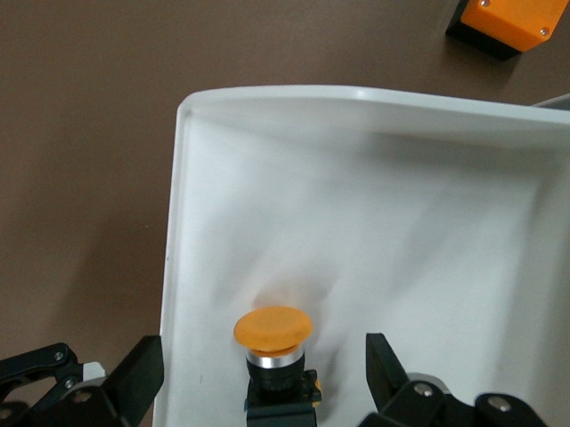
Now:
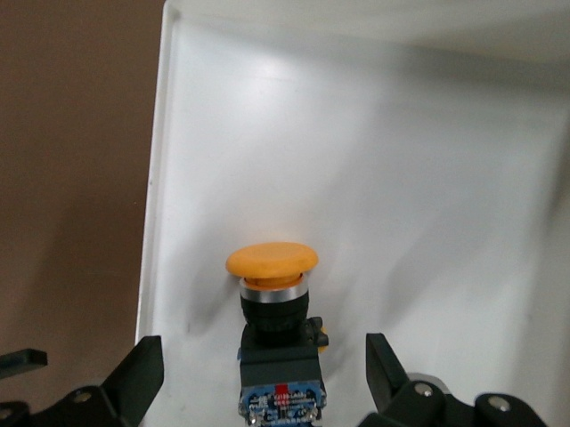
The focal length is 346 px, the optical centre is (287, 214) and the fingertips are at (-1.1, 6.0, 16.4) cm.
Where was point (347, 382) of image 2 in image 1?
[340, 421]
